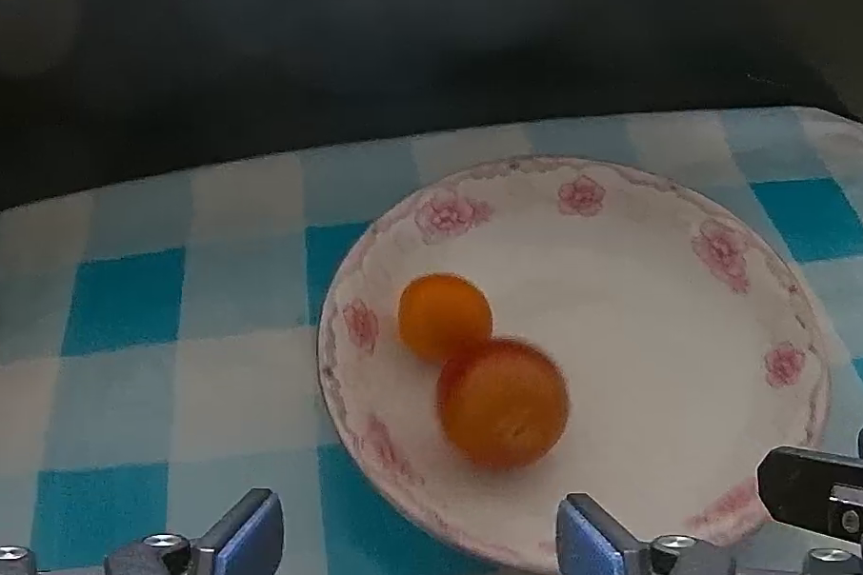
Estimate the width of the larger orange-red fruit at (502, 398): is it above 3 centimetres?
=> yes
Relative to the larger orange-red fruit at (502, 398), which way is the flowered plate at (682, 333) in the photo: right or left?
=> right
